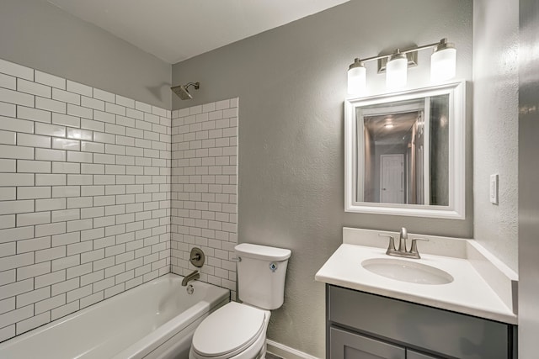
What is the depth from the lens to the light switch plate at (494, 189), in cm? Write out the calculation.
Edge pixels: (494, 174), (493, 204)
Physical size across the line of sight ≈ 12.2 cm
Size in pixels = √((494 − 493)² + (204 − 174)²) = 30 px
Focal length ≈ 230 px
Distance from the camera = focal length × physical size ÷ size in pixels = 230 × 12.2 ÷ 30 = 93.5 cm
